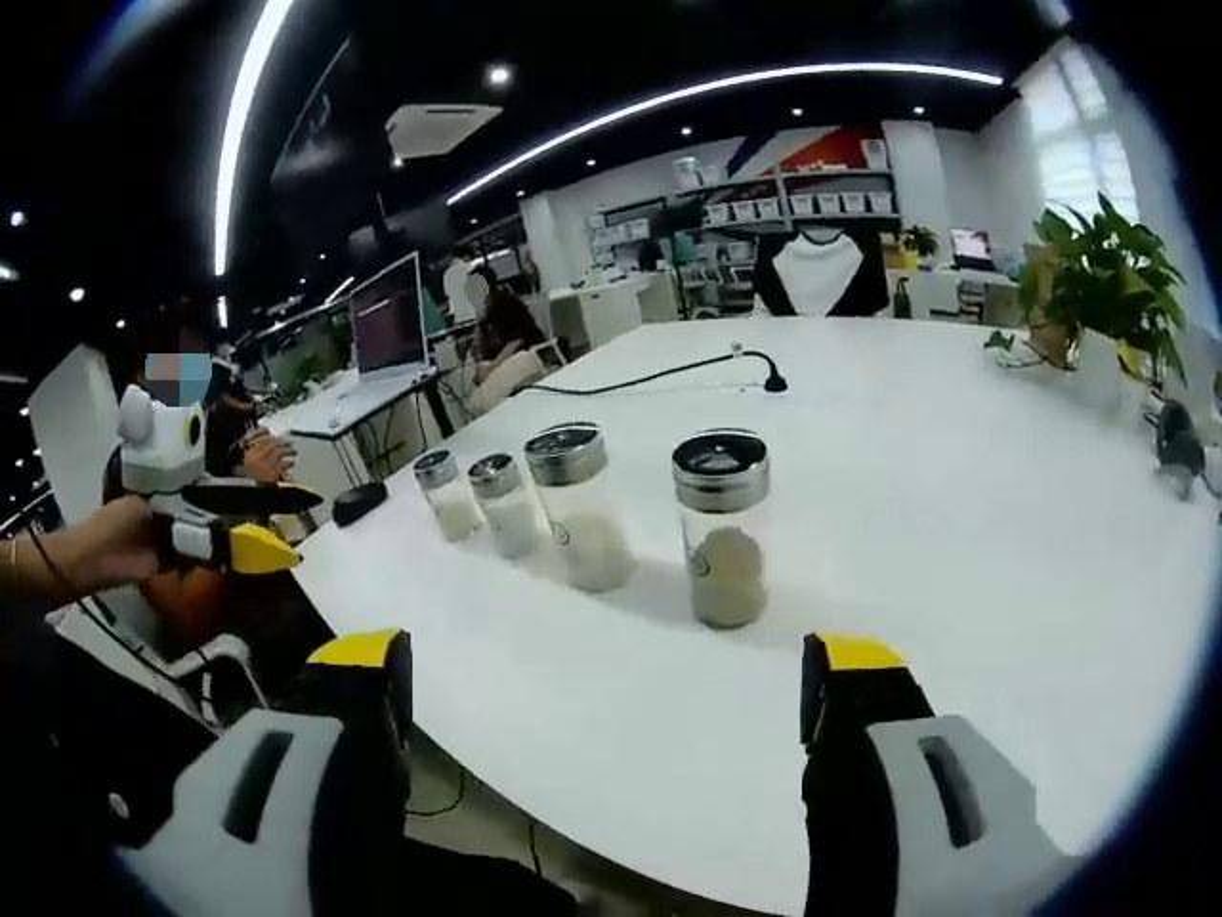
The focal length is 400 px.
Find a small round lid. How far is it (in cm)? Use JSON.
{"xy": [722, 476], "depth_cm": 19.3}
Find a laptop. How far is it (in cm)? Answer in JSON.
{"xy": [388, 304], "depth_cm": 75.0}
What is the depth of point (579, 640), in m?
0.266
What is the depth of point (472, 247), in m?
5.607
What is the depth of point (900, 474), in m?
0.327
